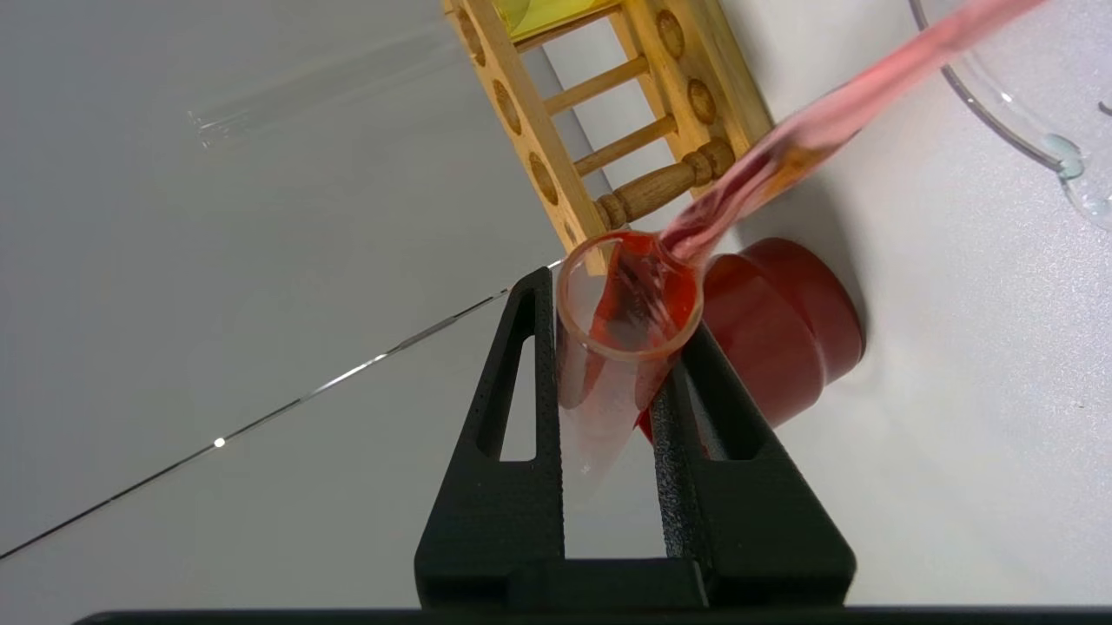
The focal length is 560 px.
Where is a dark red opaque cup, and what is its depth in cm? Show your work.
Pixel: (782, 322)
Opposite edges: (741, 252), (824, 385)
Size in pixels = sqrt((824 - 741)^2 + (385 - 252)^2) = 157 px
Real size: about 6.5 cm
Distance from the camera = focal length * real size / size in pixels = 560 * 6.5 / 157 = 23.2 cm
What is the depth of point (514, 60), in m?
0.199
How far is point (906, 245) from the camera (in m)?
0.186
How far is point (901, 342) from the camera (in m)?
0.213
